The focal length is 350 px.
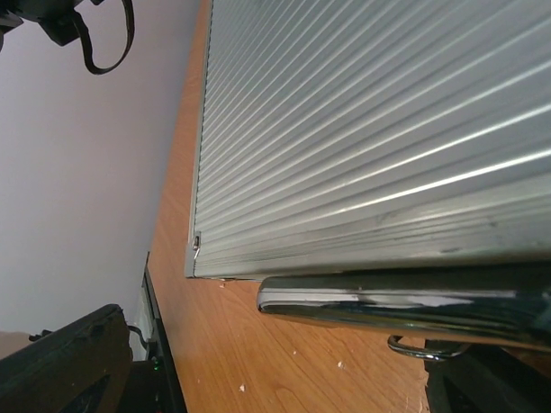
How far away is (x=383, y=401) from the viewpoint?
12.9 cm

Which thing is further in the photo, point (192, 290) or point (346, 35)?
point (192, 290)

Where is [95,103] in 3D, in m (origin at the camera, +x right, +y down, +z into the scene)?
(-0.289, -0.167, 0.561)

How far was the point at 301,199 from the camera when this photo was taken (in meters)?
0.082

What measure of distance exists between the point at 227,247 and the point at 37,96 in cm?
56.7

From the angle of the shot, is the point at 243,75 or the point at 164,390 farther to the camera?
the point at 164,390

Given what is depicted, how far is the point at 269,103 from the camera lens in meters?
0.106

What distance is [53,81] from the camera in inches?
20.91

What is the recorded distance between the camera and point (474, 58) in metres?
0.047

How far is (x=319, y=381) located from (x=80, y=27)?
0.295m

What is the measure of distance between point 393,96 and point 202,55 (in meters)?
0.472

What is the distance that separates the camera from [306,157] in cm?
8.2

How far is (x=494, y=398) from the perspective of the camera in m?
0.066

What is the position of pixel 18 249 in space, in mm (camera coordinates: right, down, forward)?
(-423, 71, 573)

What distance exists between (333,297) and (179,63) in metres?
0.609

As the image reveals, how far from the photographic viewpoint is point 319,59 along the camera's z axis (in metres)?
0.084

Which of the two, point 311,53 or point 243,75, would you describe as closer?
point 311,53
